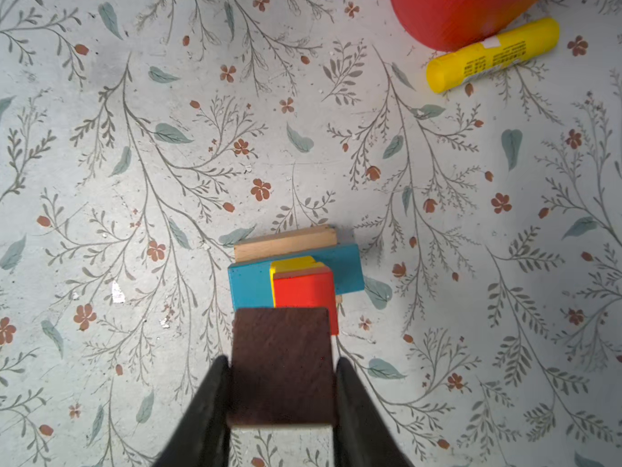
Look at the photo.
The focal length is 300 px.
- Suppose the dark brown block located at (282, 384) is moved to where the yellow tube now sits. Which way does it go in the image, right or left?
- Right
- In a depth map coloured red for near and blue for far, would the dark brown block located at (282, 384) be redder than the yellow tube?
- Yes
- If the two vertical halves of the frame changed places, would the yellow tube be found to the left of the centre line?
- Yes
- Which is nearer to bumping into the top border of the picture: the dark brown block located at (282, 384) or the yellow tube?
- The yellow tube
